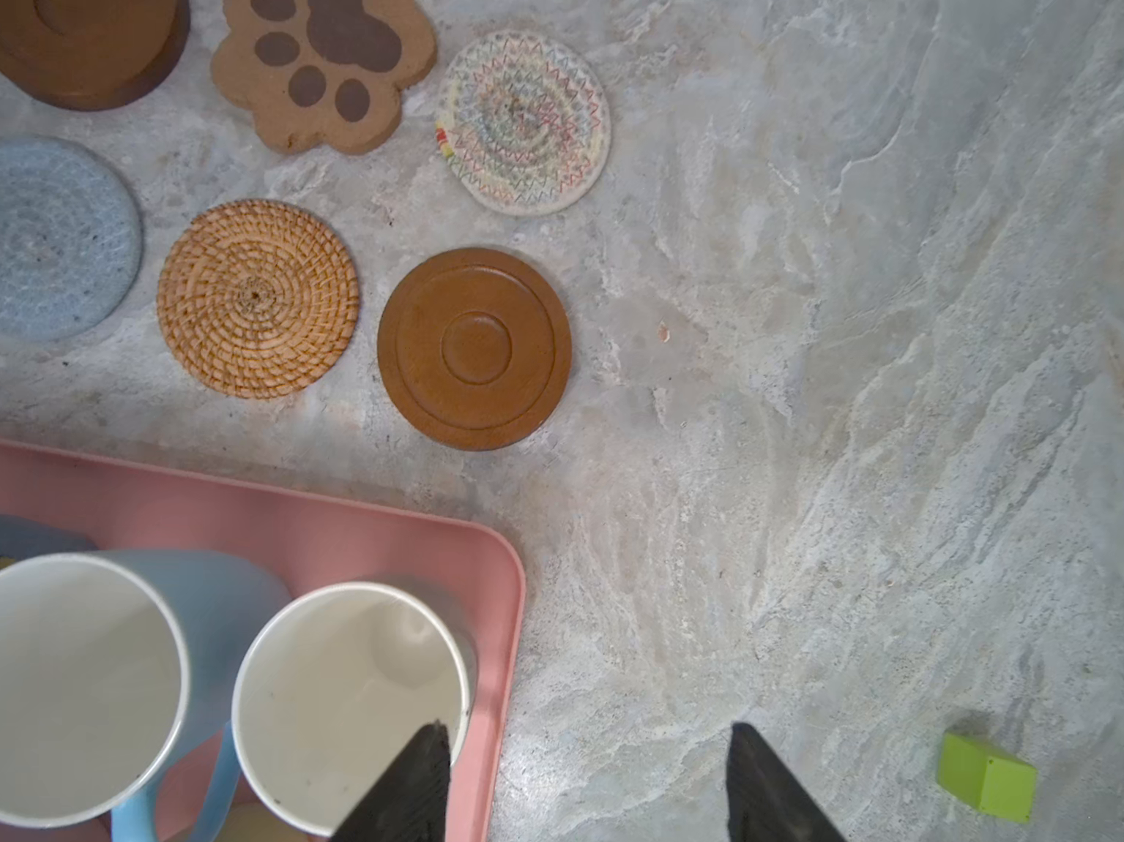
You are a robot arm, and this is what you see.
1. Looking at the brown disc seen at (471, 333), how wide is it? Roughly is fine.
about 11 cm
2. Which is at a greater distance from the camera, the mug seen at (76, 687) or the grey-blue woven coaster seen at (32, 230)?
the grey-blue woven coaster
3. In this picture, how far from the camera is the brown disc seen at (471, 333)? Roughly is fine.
about 29 cm
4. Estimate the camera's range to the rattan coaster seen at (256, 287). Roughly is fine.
about 28 cm
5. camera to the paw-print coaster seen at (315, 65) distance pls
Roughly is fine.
about 29 cm
